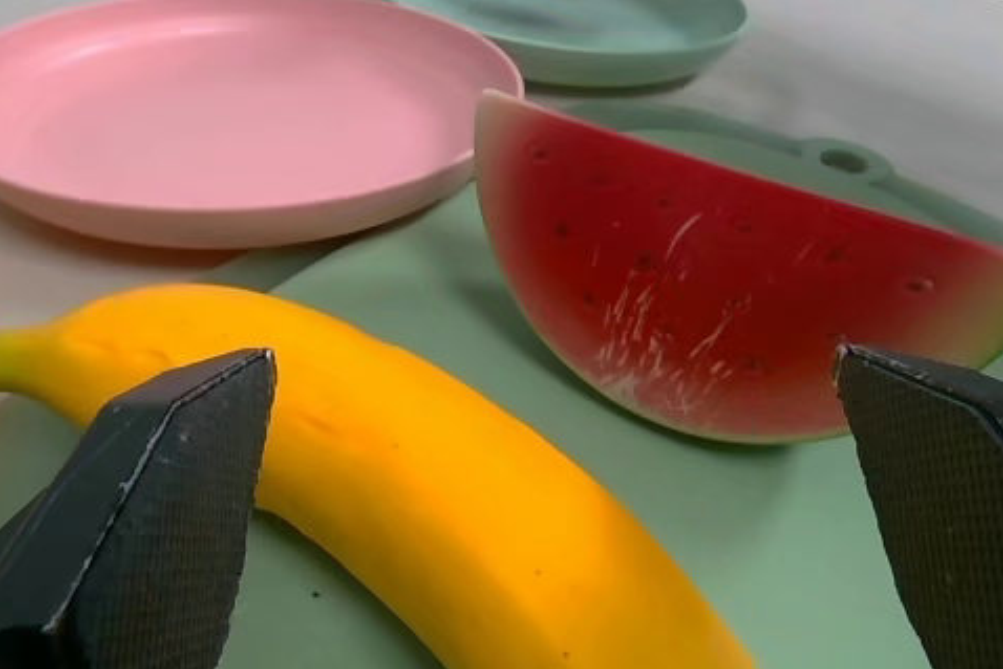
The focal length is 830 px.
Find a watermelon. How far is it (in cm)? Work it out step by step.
Pixel: (699, 288)
Endpoints: (698, 434), (774, 183)
Apparent size = √((774 - 698)² + (434 - 183)²) = 262 px
Physical size ≈ 5.7 cm
Depth = focal length · physical size / apparent size = 830 · 5.7 / 262 = 18.1 cm
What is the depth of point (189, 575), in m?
0.075
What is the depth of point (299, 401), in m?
0.143
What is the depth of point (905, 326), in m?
0.161
